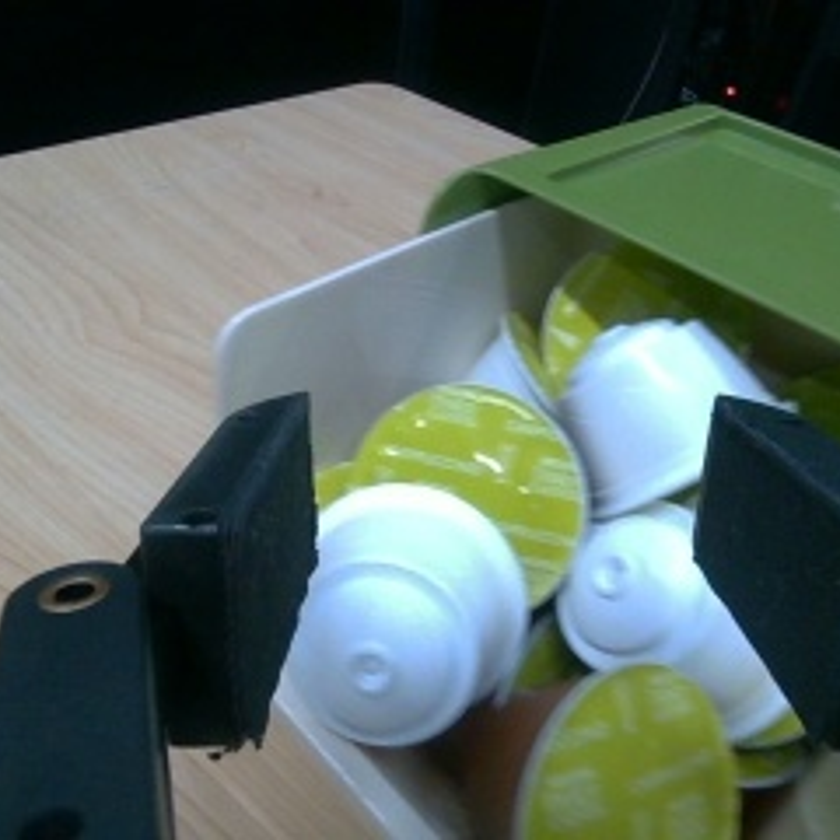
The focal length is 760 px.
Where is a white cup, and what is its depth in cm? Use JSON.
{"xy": [404, 649], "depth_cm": 13.6}
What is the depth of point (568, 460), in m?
0.164
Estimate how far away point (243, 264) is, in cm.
39.0
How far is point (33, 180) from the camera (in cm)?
43.2
